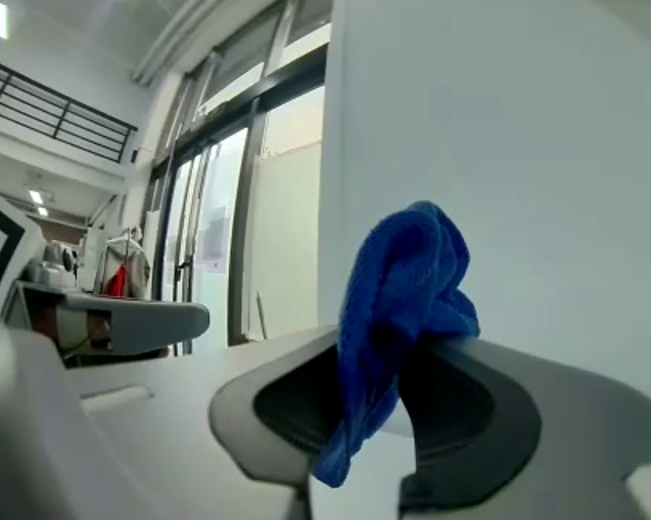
**Question:** Give me the depth of the surface at (x=301, y=304). Give it in inches. Digits only.
**Answer:** 54.4

**Question:** Camera-to-surface at (x=397, y=133) range in inches? Digits only.
**Answer:** 28.6

**Question:** The surface at (x=287, y=277) is how far from the surface at (x=397, y=133) in inches? Digits only.
**Answer:** 40.1

**Question:** Next: the surface at (x=287, y=277) or the surface at (x=362, y=138), which is closer to the camera?
**Answer:** surface at (x=362, y=138)

**Question:** Need the closer of the surface at (x=408, y=327) and the surface at (x=202, y=26) to the camera.
**Answer:** surface at (x=408, y=327)

